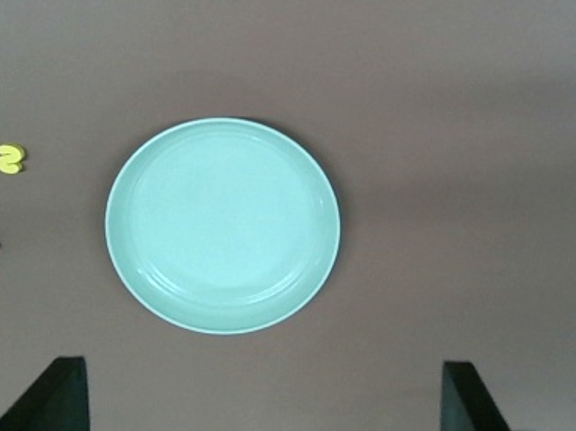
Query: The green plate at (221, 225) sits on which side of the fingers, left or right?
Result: left
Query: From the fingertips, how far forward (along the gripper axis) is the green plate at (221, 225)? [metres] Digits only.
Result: 0.366
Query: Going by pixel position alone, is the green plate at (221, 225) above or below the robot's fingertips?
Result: above
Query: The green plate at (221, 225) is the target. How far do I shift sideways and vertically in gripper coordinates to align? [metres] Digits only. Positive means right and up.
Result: [-0.064, -0.044]
